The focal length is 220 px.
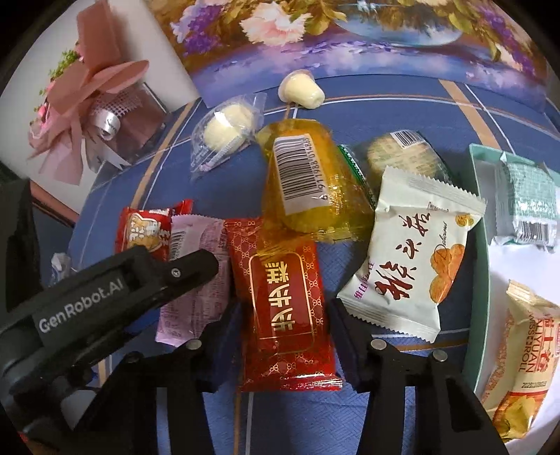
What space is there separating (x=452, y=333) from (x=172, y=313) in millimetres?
173

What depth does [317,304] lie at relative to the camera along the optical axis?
0.351 feet

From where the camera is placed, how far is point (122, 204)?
279 millimetres

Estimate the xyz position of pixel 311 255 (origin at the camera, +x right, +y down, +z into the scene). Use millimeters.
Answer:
(15, 5, 114)

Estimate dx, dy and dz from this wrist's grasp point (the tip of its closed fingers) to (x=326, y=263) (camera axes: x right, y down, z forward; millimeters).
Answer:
(26, -26, 5)

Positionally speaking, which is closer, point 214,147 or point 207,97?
point 214,147

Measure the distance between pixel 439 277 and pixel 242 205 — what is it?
152mm

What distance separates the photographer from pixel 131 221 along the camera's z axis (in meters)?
0.149

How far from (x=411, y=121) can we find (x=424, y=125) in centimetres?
1.4

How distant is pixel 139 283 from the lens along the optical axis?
0.199 feet

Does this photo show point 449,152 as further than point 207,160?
No

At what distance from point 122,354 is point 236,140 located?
0.865 ft

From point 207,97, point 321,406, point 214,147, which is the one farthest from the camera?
point 207,97

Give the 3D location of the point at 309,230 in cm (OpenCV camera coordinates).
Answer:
(1.3, -0.8, 11.1)

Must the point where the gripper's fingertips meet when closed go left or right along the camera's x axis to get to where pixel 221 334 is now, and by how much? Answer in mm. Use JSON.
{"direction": "left", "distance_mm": 27}

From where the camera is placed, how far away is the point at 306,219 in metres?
0.109

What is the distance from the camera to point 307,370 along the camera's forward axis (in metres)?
0.096

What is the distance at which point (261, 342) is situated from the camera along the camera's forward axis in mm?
102

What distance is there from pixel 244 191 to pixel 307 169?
0.085 meters

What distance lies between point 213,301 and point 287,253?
0.179 ft

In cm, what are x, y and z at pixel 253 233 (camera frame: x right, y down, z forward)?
(-1.8, -0.7, 12.5)

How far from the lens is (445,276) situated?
8.5 cm

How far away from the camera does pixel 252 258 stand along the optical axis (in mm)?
119

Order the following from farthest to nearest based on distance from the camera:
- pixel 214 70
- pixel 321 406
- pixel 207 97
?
1. pixel 207 97
2. pixel 214 70
3. pixel 321 406

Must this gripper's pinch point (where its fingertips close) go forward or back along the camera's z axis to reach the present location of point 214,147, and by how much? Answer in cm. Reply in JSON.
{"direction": "forward", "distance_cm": 5.5}

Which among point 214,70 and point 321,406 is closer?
point 321,406

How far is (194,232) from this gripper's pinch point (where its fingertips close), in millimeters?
79
